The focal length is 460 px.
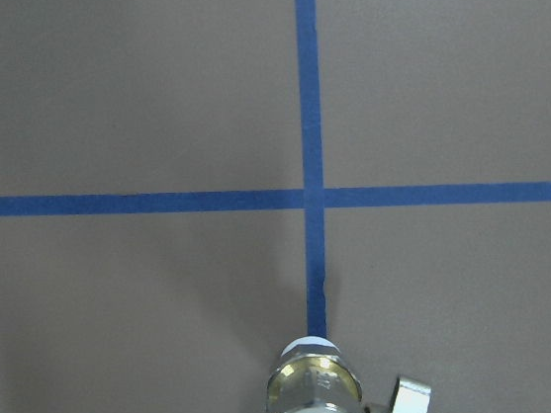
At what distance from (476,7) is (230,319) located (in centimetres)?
19.9

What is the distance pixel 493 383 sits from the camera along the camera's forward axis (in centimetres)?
23.8

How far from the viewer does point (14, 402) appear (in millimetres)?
244

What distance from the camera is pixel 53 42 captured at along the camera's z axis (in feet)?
0.755

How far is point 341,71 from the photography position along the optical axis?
22.8 cm

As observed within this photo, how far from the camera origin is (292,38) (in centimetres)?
22.7

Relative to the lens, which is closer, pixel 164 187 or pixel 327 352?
pixel 327 352

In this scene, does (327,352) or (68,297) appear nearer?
(327,352)

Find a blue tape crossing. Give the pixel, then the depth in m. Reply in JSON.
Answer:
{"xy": [310, 197], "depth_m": 0.233}

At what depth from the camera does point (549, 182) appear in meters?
0.230

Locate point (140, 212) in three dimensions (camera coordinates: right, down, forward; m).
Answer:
(-0.068, 0.003, 0.235)

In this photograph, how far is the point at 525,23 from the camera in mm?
224

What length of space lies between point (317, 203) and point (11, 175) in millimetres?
155

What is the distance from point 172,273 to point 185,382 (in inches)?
2.33

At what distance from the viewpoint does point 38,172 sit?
0.235 m

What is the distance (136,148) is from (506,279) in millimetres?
201

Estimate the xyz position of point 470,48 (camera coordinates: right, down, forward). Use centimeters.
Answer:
(9.6, -7.8, 22.6)
